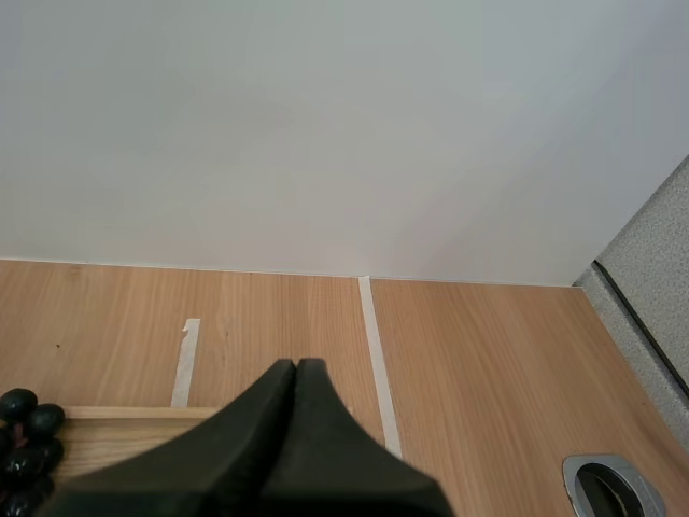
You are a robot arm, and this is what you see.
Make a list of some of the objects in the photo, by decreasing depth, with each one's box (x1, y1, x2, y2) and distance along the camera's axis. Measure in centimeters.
- wooden tray: [54, 406, 217, 483], 28.1 cm
- black grape bunch: [0, 388, 65, 517], 24.2 cm

